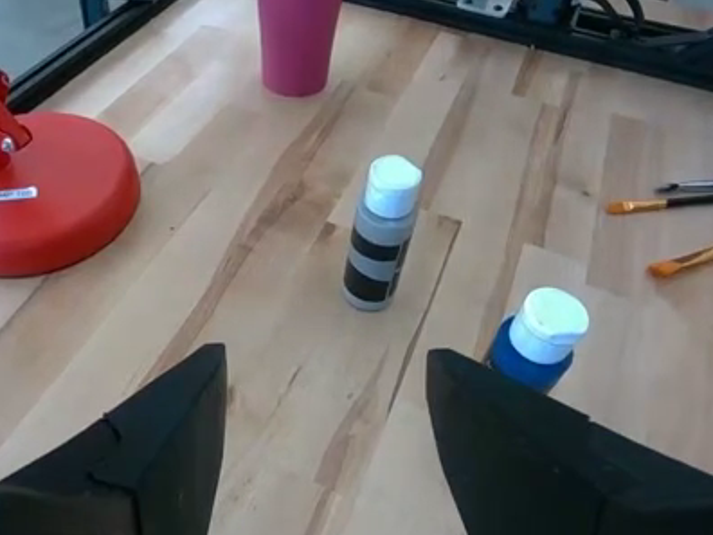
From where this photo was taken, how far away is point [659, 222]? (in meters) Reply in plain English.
The distance from the camera to point [659, 222] is 0.457 meters.

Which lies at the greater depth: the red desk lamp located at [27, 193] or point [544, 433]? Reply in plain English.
Of the two, the red desk lamp located at [27, 193] and point [544, 433], the farther is the red desk lamp located at [27, 193].

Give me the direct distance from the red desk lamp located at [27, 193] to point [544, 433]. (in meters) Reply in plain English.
The real-world distance between the red desk lamp located at [27, 193] and point [544, 433] is approximately 0.375 meters.

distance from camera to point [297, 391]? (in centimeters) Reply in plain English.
From where the picture was taken, point [297, 391] is about 32.4 centimeters away.

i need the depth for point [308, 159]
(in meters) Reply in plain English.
The distance between the lens and point [308, 159] is 0.455 meters.

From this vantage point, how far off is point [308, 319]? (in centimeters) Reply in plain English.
The depth of point [308, 319] is 35.7 centimeters.

